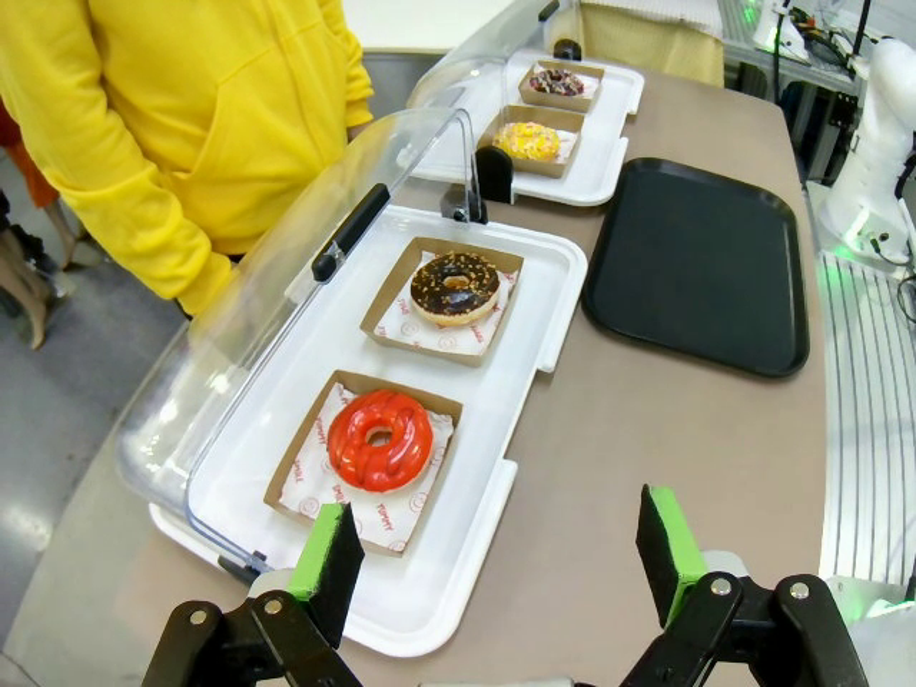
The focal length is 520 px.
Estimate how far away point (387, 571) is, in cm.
39.3
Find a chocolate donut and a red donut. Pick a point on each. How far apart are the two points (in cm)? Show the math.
Chocolate donut: at (455, 286), depth ≈ 53.0 cm
Red donut: at (374, 468), depth ≈ 41.3 cm
Offset in the image plane ≈ 17.9 cm
Depth offset = 53.0 − 41.3 = 11.7 cm
Straight-line distance = √(offset in the image plane² + depth offset²) = √(17.9² + 11.7²) = 21.4 cm
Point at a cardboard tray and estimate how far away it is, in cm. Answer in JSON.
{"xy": [510, 264], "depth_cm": 55.7}
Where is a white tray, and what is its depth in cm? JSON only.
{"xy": [408, 597], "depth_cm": 38.1}
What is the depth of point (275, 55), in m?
0.510
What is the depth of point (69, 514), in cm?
142.4
